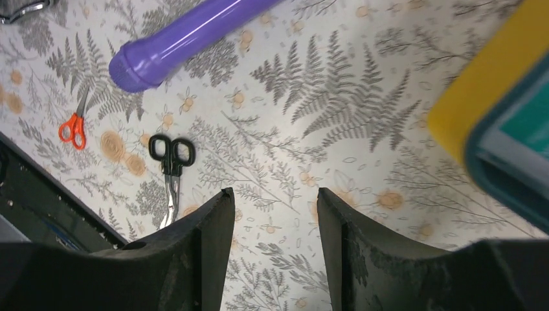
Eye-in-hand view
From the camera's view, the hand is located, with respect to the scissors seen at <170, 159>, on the right.
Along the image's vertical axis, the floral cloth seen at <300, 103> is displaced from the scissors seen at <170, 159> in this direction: up.
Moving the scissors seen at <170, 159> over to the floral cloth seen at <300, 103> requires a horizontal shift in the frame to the right.
